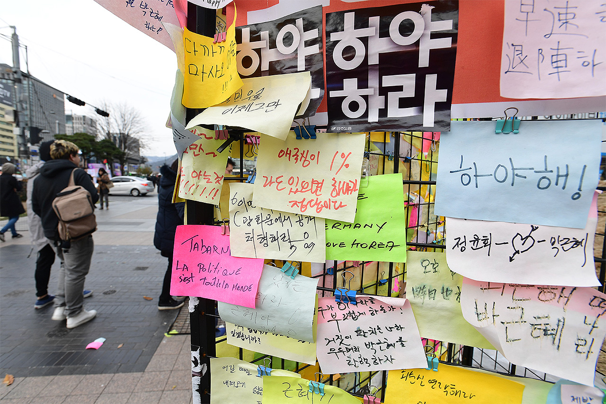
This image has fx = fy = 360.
Would you mind estimating how wide the pink sticky note at column 212, row 267 is, in inches? Return JSON.
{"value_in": 3.0}
From end to end, how long is the yellow sticky note at column 262, row 104, in inches? Return JSON.
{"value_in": 4.8}
What size is the light blue note at column 520, row 172 along its longest edge, in inches? Return JSON.
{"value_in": 5.2}
Order the pink sticky note at column 212, row 267 and the green sticky note at column 372, row 224 by distance to the camera: which is closest? Return JSON.
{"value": "green sticky note"}
